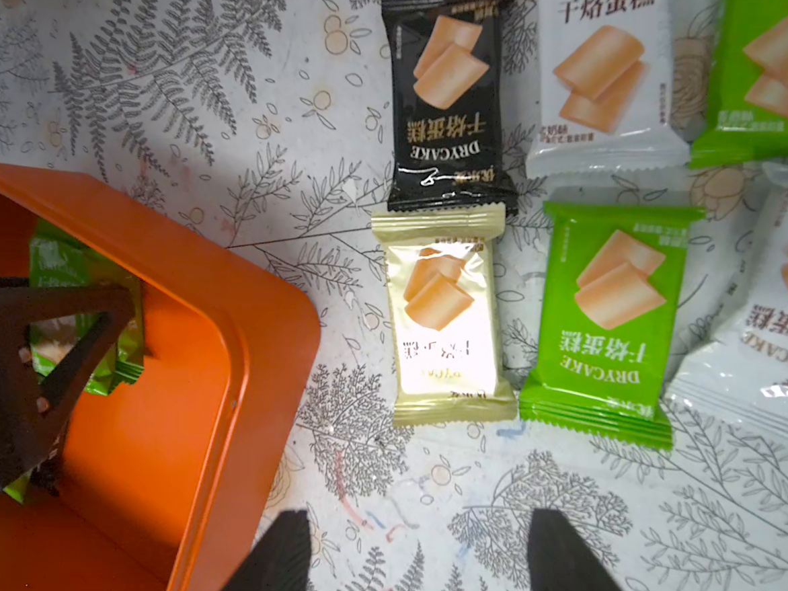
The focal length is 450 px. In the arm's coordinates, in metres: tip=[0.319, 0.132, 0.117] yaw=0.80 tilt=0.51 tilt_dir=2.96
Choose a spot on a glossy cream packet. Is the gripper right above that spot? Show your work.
Glossy cream packet: at (454, 384)
Going straight down, the gripper lands at: (487, 404)
Error right in the picture ≈ -0.014 m
Error up in the picture ≈ 0.006 m
Picture right, in the arm's axes = (cos(yaw), sin(yaw)) = (cos(0.80), sin(0.80)) = (0.697, 0.717)
Picture up, in the arm's axes = (-sin(yaw), cos(yaw)) = (-0.717, 0.697)
Move = error right × picture right + error up × picture up = -0.014 × (0.697, 0.717) + 0.006 × (-0.717, 0.697) = (-0.014, -0.006) m
New position = tip + move = (0.319, 0.132) + (-0.014, -0.006) = (0.305, 0.126) m
Distance to move = √((-0.014)² + (-0.006)²) = 0.015 m
Lined up (within 0.02 m)? 0.015 < 0.02, so yes
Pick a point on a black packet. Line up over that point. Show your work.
Black packet: at (449, 171)
Going straight down, the gripper lands at: (487, 404)
Error right in the picture ≈ -0.015 m
Error up in the picture ≈ 0.084 m
Picture right, in the arm's axes = (cos(yaw), sin(yaw)) = (cos(0.80), sin(0.80)) = (0.697, 0.717)
Picture up, in the arm's axes = (-sin(yaw), cos(yaw)) = (-0.717, 0.697)
Move = error right × picture right + error up × picture up = -0.015 × (0.697, 0.717) + 0.084 × (-0.717, 0.697) = (-0.071, 0.048) m
New position = tip + move = (0.319, 0.132) + (-0.071, 0.048) = (0.248, 0.180) m
Distance to move = √((-0.071)² + 0.048²) = 0.086 m
Lined up before moving (within 0.02 m)? 0.086 ≥ 0.02, so no
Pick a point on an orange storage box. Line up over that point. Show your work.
Orange storage box: at (104, 567)
Going straight down, the gripper lands at: (487, 404)
Error right in the picture ≈ -0.214 m
Error up in the picture ≈ -0.109 m
Picture right, in the arm's axes = (cos(yaw), sin(yaw)) = (cos(0.80), sin(0.80)) = (0.697, 0.717)
Picture up, in the arm's axes = (-sin(yaw), cos(yaw)) = (-0.717, 0.697)
Move = error right × picture right + error up × picture up = -0.214 × (0.697, 0.717) + (-0.109) × (-0.717, 0.697) = (-0.071, -0.229) m
New position = tip + move = (0.319, 0.132) + (-0.071, -0.229) = (0.248, -0.097) m
Distance to move = √((-0.071)² + (-0.229)²) = 0.240 m
Lined up before moving (within 0.02 m)? 0.240 ≥ 0.02, so no
